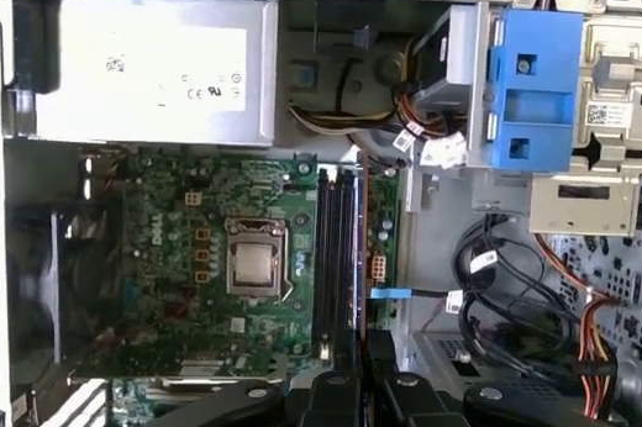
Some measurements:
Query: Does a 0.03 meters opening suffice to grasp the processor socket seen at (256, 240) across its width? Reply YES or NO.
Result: NO.
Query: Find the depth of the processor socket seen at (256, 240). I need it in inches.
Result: 16.2 inches.
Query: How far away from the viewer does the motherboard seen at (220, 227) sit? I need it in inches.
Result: 16.3 inches.
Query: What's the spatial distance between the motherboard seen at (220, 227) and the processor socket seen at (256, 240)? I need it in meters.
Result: 0.032 meters.
